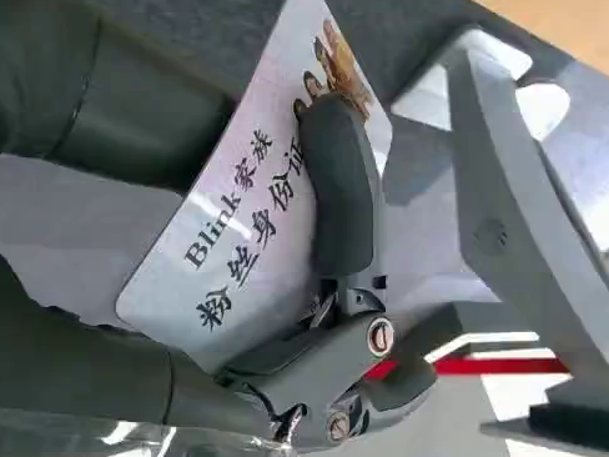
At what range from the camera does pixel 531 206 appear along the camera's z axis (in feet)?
3.947

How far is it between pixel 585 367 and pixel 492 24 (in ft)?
2.931

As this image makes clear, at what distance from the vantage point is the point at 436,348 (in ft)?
10.148

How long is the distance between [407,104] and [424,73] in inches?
4.32

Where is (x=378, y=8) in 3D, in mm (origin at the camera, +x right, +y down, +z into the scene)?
(179, -524, 1280)

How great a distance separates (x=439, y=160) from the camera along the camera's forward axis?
187.9cm

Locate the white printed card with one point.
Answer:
(248, 207)

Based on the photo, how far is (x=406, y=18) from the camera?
131.8cm

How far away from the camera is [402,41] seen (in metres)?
1.378

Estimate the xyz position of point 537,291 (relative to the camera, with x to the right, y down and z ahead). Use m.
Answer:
(0.497, 0.134, 1.116)

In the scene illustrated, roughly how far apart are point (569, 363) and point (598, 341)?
2.83 inches

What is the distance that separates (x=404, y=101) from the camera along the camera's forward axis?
151.7 centimetres

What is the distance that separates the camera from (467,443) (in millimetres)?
2769

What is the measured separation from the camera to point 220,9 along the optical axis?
1.219 metres
